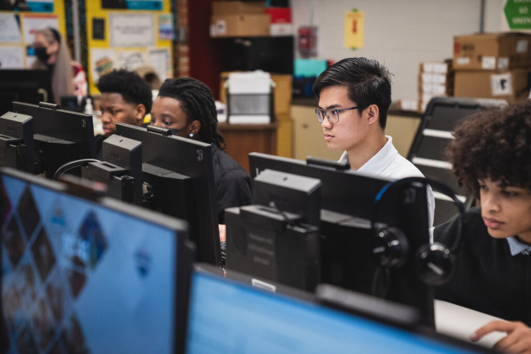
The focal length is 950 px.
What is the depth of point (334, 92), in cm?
261.8
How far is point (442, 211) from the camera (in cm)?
363.4
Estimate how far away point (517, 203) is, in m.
2.01
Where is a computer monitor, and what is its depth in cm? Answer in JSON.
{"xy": [359, 230], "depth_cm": 170.7}
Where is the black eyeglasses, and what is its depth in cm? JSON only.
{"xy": [333, 113], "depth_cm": 261.7}
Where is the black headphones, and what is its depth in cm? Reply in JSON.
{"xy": [398, 243], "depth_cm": 164.4}
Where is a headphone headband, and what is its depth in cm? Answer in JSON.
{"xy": [424, 183], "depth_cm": 167.1}
